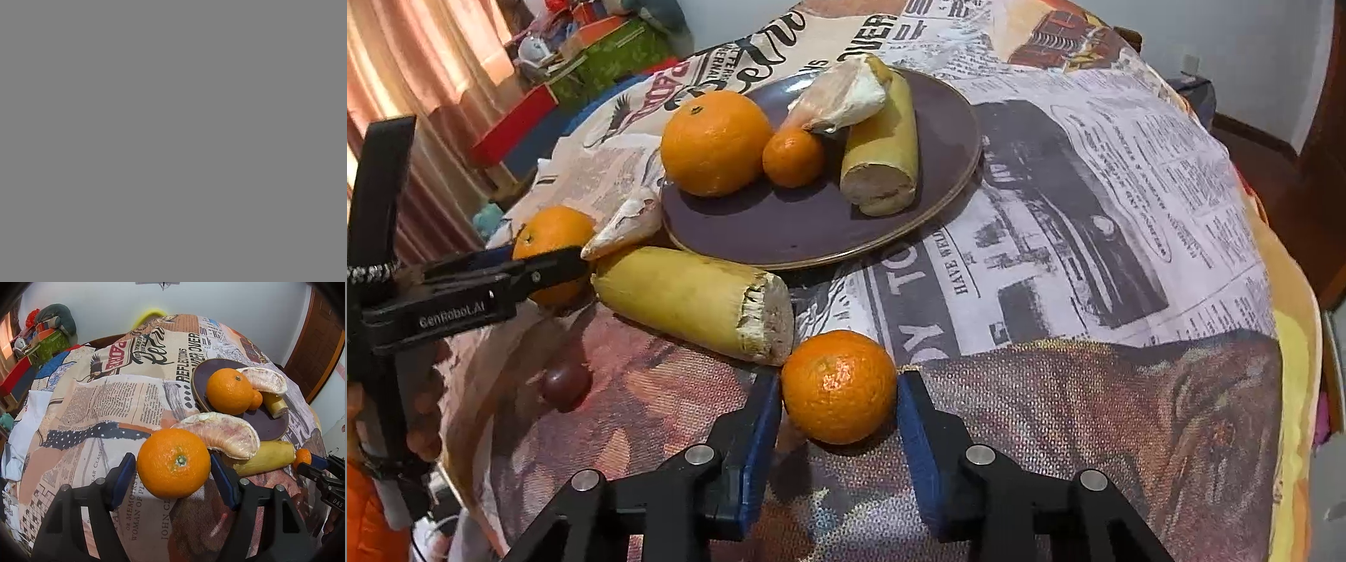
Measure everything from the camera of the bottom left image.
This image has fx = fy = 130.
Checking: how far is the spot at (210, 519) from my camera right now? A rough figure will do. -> Approximately 10 cm
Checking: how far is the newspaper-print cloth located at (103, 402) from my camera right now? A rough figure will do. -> Approximately 17 cm
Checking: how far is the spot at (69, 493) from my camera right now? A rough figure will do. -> Approximately 5 cm
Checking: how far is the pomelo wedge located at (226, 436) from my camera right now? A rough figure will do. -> Approximately 12 cm
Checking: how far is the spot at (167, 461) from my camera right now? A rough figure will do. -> Approximately 9 cm
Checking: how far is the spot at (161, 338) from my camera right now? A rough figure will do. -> Approximately 37 cm
